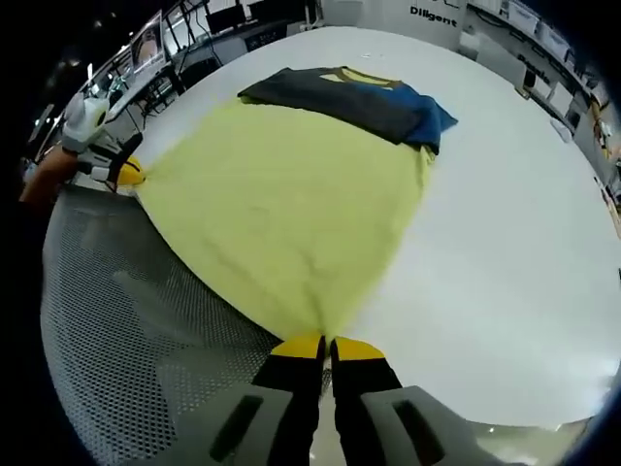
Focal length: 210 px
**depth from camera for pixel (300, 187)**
The depth is 7.9 inches.

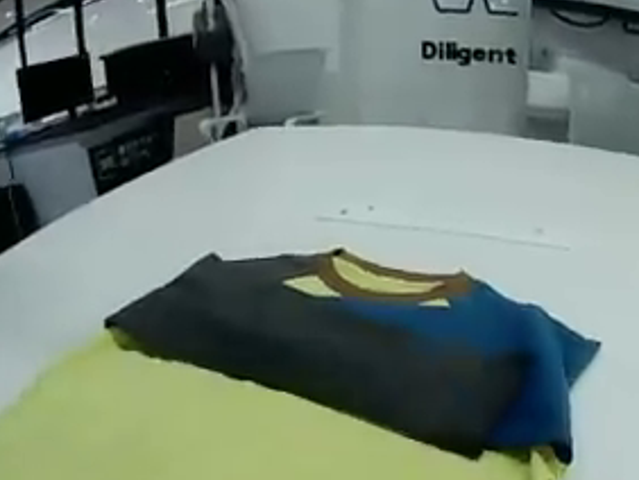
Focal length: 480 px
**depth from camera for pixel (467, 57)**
The depth is 96.1 inches.

